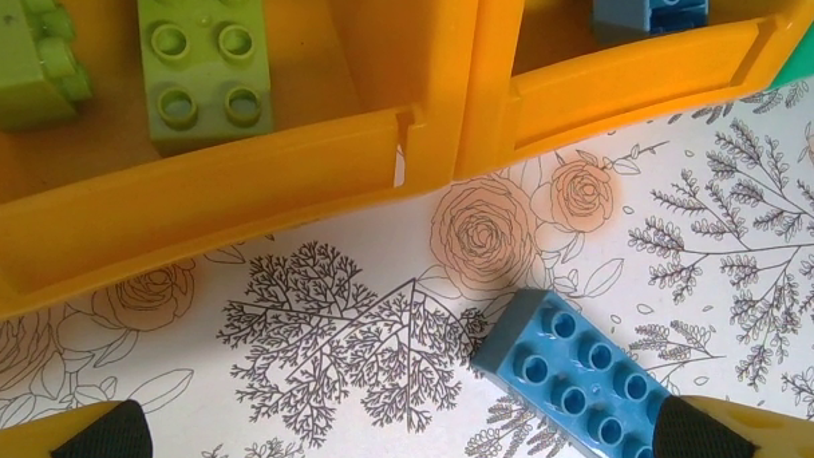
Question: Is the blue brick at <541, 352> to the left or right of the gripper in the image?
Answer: Right.

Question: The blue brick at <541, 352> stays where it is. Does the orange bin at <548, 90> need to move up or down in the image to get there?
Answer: Down.

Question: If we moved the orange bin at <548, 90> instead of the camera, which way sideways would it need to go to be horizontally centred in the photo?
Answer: Left.

